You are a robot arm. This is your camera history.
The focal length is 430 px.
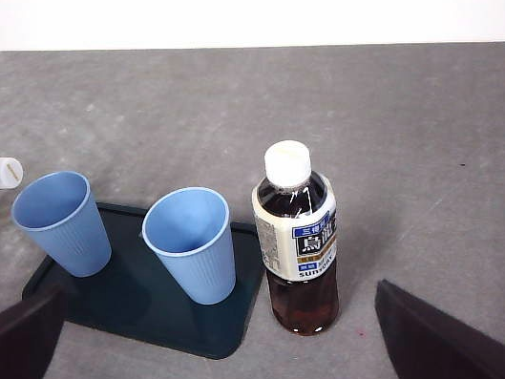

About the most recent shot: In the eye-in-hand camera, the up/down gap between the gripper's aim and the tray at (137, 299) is 208 mm down.
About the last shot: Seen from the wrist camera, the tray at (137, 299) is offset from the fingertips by 91 mm to the left.
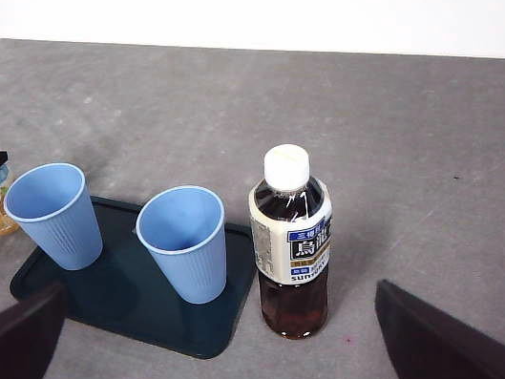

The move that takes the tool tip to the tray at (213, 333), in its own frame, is 8 mm to the left, 213 mm down and 243 mm forward.
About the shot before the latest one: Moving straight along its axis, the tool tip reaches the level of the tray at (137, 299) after 293 mm.
